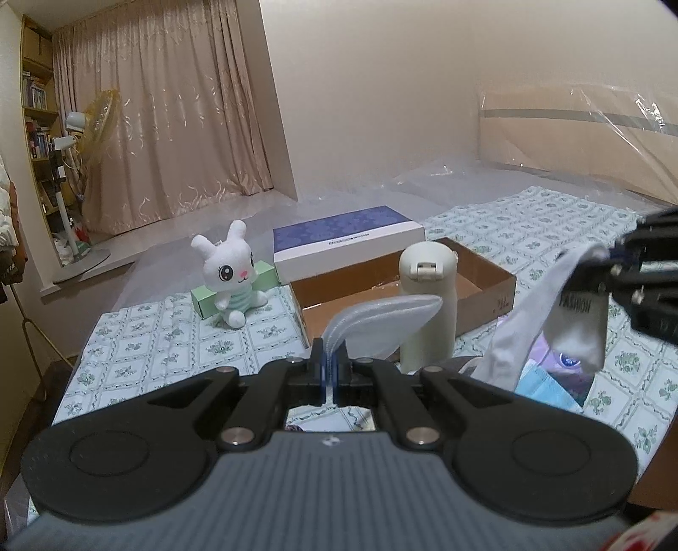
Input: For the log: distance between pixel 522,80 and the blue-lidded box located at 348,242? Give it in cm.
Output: 160.0 cm
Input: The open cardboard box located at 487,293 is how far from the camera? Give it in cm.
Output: 42.9 cm
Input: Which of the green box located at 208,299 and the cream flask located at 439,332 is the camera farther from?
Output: the green box
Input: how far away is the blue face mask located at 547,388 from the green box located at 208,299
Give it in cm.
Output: 60.6 cm
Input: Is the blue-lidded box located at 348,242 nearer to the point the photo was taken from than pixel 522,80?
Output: yes
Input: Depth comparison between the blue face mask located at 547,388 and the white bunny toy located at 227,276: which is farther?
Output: the white bunny toy
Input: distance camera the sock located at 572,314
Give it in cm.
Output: 15.4 cm
